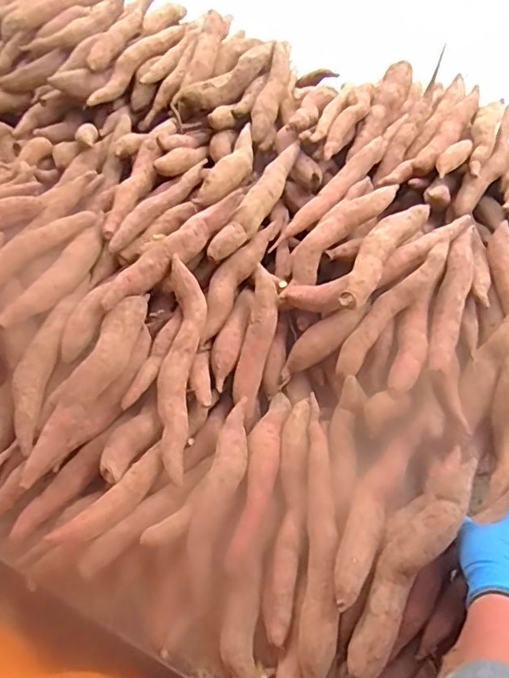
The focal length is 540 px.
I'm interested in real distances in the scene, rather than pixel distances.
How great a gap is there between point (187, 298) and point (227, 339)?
0.068 m

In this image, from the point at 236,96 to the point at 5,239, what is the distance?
42.8 centimetres

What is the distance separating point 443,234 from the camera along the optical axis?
2.197 ft

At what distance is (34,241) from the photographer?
0.660 m

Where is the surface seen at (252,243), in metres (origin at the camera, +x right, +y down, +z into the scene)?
(-0.002, -0.120, 0.685)

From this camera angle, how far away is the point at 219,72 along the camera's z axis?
0.869 meters

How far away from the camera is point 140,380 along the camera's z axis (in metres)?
0.613

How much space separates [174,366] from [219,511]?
167 mm

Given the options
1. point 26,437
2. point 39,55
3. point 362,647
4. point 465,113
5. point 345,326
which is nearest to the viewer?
point 362,647

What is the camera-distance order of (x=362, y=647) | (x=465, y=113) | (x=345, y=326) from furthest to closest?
(x=465, y=113), (x=345, y=326), (x=362, y=647)

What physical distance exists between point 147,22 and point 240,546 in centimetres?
85.9

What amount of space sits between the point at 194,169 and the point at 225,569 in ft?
1.773

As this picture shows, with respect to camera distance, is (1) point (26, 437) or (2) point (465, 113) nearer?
(1) point (26, 437)

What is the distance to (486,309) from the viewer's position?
0.684m

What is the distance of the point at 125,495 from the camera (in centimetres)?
55.4

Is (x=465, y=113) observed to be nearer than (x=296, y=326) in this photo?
No

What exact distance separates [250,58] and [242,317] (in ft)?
1.506

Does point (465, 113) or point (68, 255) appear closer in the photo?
point (68, 255)

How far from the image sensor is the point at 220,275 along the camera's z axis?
66.4 centimetres

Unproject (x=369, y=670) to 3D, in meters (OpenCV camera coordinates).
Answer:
(0.100, 0.289, 0.474)

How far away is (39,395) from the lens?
1.923 feet

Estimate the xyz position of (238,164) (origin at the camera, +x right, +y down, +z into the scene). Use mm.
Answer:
(-22, -236, 732)

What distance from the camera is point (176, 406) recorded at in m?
0.593
